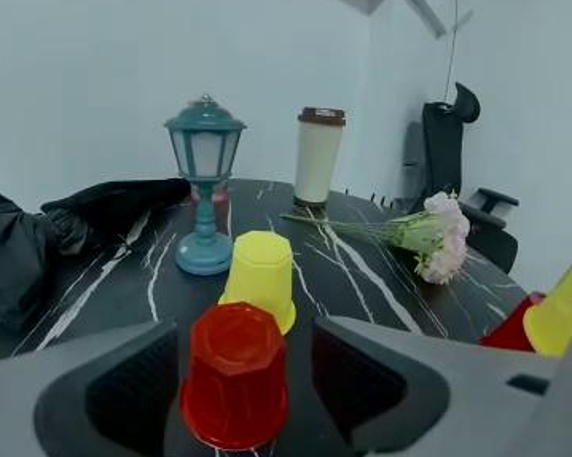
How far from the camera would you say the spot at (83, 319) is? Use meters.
Roughly 0.171 m.
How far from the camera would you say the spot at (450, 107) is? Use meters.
Roughly 1.021 m.
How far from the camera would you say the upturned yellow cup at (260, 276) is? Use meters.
Roughly 0.179 m.
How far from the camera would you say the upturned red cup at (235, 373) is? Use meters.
Roughly 0.108 m.
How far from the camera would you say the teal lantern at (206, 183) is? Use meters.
Roughly 0.230 m.
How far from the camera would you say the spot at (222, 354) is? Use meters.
Roughly 0.119 m.
